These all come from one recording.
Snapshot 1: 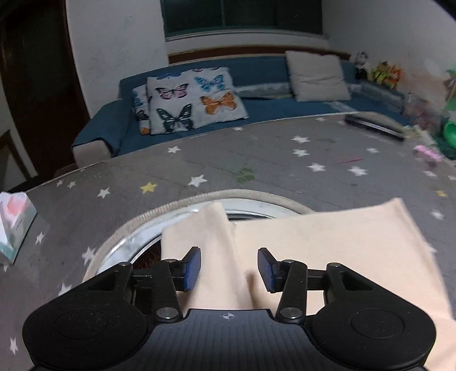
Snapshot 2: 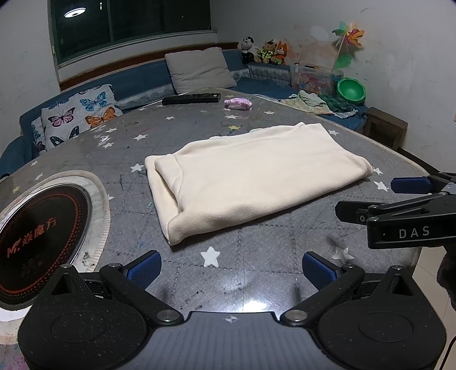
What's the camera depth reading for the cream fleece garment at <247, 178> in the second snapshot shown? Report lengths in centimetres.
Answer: 23.8 cm from the camera.
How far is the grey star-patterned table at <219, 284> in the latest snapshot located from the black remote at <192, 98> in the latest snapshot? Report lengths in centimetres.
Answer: Roughly 50.3 cm in a straight line.
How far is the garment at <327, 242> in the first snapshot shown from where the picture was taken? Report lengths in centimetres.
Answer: Looks like 19.3 cm.
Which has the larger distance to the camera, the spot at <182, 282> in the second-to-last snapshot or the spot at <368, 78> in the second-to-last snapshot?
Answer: The spot at <368, 78> in the second-to-last snapshot is the more distant one.
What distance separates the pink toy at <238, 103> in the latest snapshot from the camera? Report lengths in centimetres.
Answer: Around 48.5 cm.
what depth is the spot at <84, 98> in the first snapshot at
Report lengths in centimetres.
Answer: It's roughly 128.6 cm from the lens.
